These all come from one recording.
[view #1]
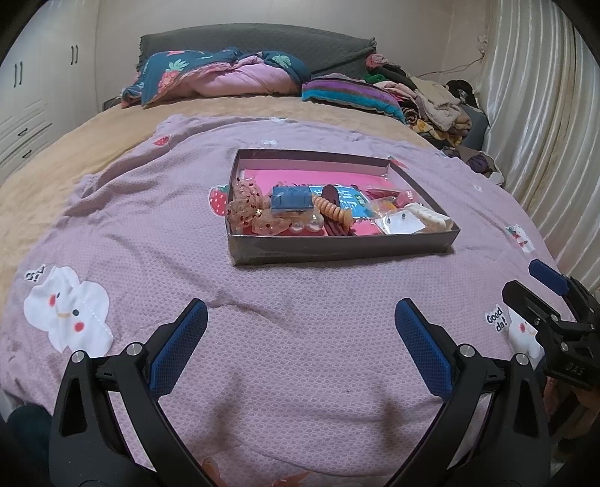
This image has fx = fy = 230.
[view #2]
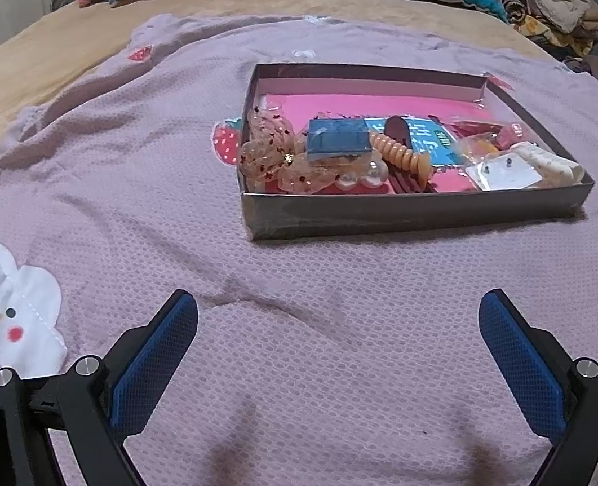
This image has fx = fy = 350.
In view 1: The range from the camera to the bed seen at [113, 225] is 241 mm.
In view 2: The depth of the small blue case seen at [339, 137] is 222 mm.
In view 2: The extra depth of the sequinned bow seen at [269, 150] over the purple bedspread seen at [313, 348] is 58 mm.
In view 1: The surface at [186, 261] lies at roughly 217 mm from the camera.
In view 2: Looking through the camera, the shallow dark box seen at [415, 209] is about 220 mm away.
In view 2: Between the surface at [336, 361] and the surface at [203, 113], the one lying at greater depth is the surface at [203, 113].
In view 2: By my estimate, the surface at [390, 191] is 264 mm from the camera.
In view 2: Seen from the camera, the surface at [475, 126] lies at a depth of 311 mm.
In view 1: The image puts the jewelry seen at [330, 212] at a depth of 280 mm.
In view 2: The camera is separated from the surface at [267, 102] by 361 mm.
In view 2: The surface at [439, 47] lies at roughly 533 mm from the camera.
